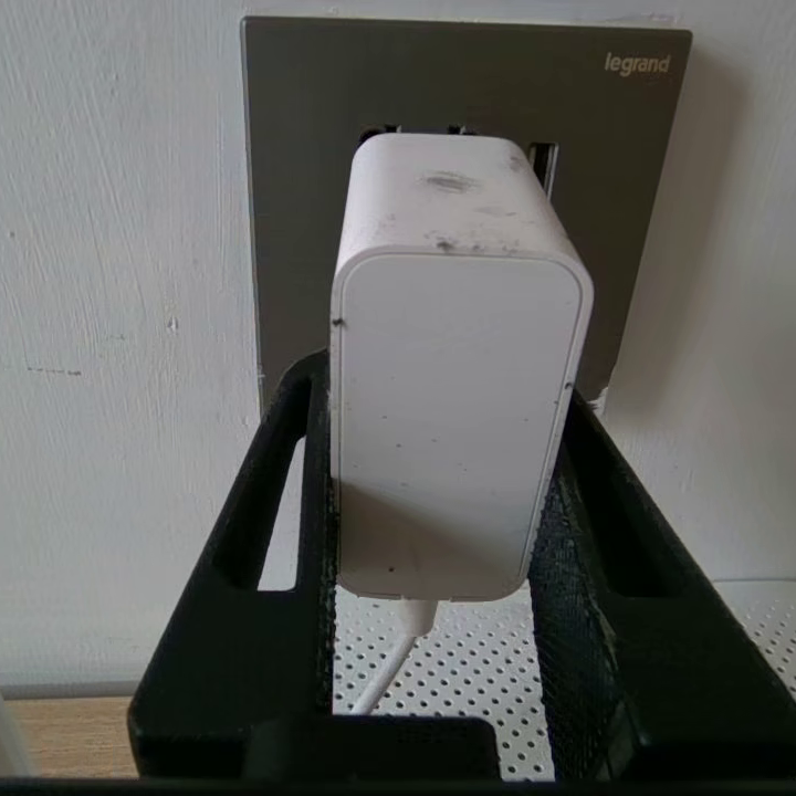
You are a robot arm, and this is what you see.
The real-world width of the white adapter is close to 3 centimeters.
